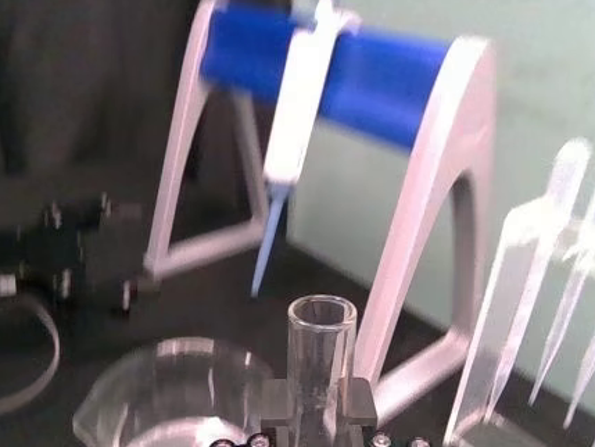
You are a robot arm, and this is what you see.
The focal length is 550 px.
> How far away does the spot at (136, 322) sit from the point where this was shot? Round it.
Approximately 51 cm.
> Estimate depth: the spot at (576, 114). Round it.
Approximately 68 cm.
> Answer this for the image: the spot at (114, 88) closer to the camera than the spot at (254, 251)? Yes or no?
No.
> Say which is nearer to the lens: the spot at (78, 260) or the spot at (20, 77).
The spot at (78, 260).
